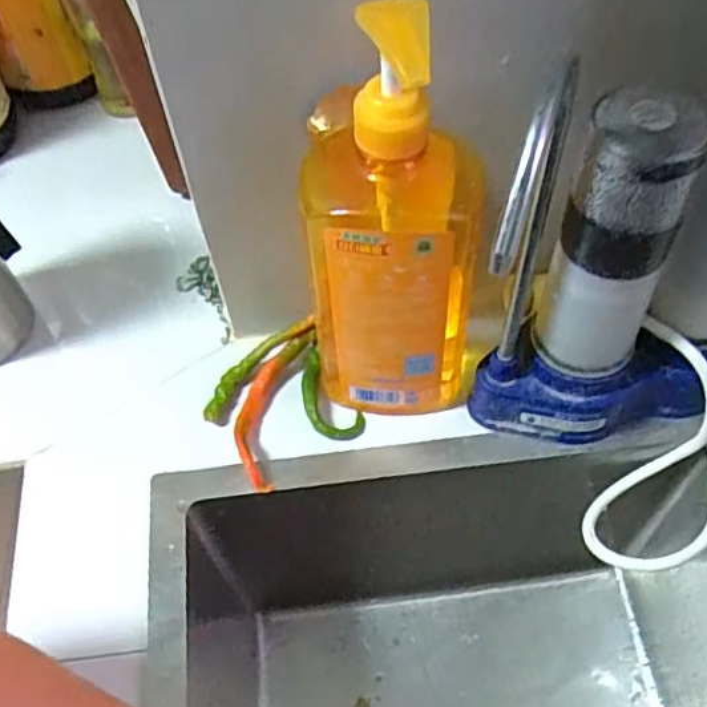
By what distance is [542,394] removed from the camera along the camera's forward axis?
18.75 inches

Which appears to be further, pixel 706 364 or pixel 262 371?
pixel 262 371

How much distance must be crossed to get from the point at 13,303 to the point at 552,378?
38.0cm

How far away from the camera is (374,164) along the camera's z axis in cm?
38.2

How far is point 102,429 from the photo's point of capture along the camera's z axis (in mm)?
529

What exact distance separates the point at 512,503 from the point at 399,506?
0.084 m

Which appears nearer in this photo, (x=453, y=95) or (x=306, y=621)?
(x=453, y=95)

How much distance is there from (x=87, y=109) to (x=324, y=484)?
1.441 feet

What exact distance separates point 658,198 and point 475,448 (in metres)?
0.209

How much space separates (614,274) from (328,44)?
18.7 cm

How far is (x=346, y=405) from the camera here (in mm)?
519

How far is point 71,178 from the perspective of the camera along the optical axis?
654 mm

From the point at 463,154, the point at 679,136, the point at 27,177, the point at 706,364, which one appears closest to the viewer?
the point at 679,136

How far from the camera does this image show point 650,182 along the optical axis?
0.352 metres

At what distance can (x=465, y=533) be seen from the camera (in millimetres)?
580

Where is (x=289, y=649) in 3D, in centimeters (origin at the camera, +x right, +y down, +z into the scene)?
(-5.5, 25.0, 62.6)

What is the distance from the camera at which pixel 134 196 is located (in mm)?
626

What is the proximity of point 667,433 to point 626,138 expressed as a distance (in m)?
0.229

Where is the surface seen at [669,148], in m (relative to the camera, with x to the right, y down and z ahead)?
(0.141, -0.091, 0.346)

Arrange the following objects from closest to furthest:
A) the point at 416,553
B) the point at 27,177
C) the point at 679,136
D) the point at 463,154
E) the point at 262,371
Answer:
the point at 679,136 < the point at 463,154 < the point at 262,371 < the point at 416,553 < the point at 27,177

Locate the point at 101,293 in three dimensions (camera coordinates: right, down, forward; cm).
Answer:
(-19.5, -4.6, 60.6)

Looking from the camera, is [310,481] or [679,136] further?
[310,481]

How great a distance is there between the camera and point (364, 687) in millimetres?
618
